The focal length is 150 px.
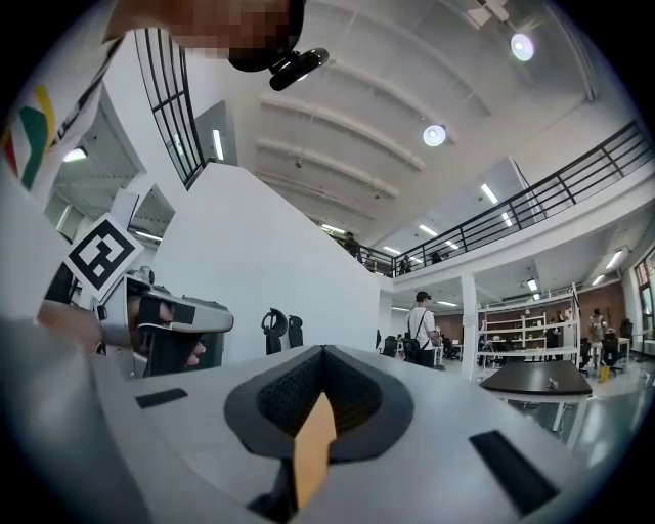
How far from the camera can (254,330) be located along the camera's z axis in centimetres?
192.0

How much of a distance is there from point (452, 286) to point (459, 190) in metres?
2.808

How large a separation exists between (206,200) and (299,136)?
3.857 metres

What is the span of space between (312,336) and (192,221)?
2507 millimetres

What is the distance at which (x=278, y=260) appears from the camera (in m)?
2.318

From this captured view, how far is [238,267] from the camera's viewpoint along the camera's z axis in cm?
201.1

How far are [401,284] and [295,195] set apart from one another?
542.8 cm

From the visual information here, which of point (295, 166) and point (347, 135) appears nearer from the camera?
point (347, 135)

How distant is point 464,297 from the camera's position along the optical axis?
285.0cm

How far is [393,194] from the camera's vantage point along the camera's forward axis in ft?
18.061

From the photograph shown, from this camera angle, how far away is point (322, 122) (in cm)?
357.0

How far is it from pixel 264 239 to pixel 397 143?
16.768 feet

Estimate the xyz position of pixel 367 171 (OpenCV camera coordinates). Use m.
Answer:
(1.502, -3.455, 5.010)

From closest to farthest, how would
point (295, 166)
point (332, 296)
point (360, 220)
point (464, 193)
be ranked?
point (332, 296), point (464, 193), point (295, 166), point (360, 220)

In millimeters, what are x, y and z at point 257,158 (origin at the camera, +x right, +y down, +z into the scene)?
(-2535, -3993, 4746)

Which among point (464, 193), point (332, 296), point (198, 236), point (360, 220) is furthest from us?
point (360, 220)

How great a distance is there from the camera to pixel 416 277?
4.284 m

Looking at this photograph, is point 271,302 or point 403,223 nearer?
point 271,302

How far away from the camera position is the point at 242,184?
2.283m

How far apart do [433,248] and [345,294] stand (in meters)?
3.582

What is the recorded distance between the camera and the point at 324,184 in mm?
5662

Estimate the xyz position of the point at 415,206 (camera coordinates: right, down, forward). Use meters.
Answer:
(3.170, -2.167, 4.915)

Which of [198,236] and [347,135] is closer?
[198,236]
